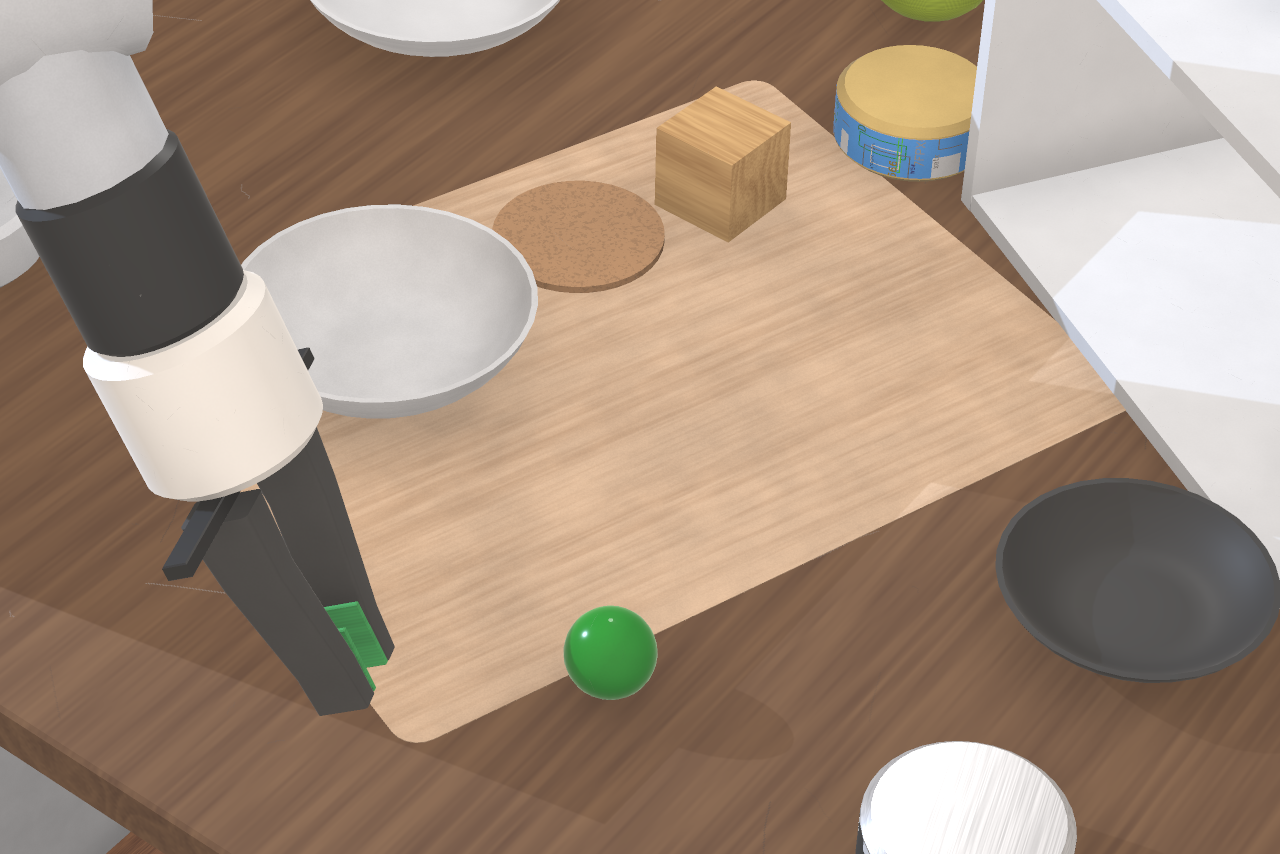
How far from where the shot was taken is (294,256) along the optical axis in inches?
50.96

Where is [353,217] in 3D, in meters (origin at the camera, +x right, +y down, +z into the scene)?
(-0.142, -0.104, 1.305)

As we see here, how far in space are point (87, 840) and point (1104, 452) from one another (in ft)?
3.183

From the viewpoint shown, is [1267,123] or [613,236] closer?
[1267,123]

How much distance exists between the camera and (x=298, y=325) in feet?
4.217

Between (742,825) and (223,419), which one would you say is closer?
(223,419)

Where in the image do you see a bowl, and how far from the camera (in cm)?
(1138, 580), 117.1 cm

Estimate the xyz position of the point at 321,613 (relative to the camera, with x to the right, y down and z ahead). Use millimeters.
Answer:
(-114, 67, 937)

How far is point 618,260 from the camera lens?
1.334 meters

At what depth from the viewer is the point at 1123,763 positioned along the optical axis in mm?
1096

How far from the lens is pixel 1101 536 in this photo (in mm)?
1186

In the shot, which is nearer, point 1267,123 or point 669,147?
point 1267,123

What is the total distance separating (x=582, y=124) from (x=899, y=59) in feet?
0.574

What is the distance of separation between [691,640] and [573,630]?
6.6 centimetres

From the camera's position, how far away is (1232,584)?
1.161 metres

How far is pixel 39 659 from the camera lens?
113.1 cm

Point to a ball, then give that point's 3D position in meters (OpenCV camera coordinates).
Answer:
[610,652], at (-0.012, 0.094, 1.091)

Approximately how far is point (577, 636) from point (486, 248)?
268mm

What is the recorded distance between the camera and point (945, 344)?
129.5cm
